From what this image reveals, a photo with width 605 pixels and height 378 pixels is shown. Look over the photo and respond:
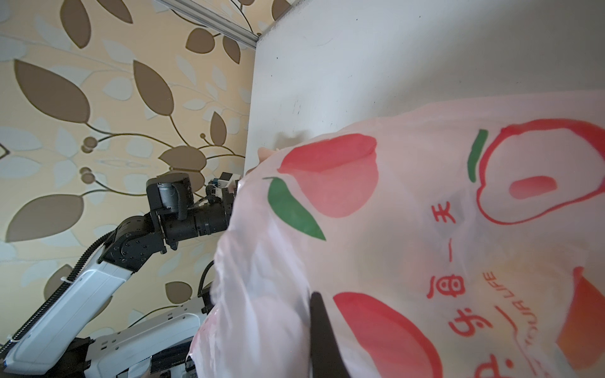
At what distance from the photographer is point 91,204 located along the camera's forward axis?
2.015 feet

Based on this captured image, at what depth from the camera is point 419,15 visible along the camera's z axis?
28.4 cm

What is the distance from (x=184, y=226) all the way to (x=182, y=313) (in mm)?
182

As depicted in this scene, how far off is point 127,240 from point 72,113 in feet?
1.531

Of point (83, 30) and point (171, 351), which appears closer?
point (171, 351)

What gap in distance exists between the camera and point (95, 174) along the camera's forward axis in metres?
0.610

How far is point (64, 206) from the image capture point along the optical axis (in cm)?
58.1

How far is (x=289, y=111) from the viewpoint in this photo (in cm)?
52.3

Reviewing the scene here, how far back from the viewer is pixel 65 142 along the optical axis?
567mm

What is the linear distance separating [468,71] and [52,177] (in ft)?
3.006

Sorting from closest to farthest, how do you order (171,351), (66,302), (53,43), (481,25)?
1. (481,25)
2. (66,302)
3. (171,351)
4. (53,43)

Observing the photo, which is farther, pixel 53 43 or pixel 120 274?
pixel 53 43

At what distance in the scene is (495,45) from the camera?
22.0cm

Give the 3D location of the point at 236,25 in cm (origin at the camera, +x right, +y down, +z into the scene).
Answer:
(-23.8, -53.2, 74.9)

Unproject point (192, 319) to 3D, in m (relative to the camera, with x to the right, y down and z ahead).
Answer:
(-0.234, 0.260, 0.444)

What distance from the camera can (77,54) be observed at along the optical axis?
1.837 feet

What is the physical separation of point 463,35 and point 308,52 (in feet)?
1.020

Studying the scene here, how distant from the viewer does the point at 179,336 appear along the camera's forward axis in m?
0.431

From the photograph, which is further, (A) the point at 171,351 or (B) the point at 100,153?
(B) the point at 100,153

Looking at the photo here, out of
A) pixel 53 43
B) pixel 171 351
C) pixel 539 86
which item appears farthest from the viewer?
pixel 53 43

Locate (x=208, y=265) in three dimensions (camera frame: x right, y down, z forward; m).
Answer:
(-0.372, 0.283, 0.822)

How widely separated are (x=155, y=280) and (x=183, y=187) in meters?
0.543

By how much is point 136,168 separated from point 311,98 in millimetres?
597
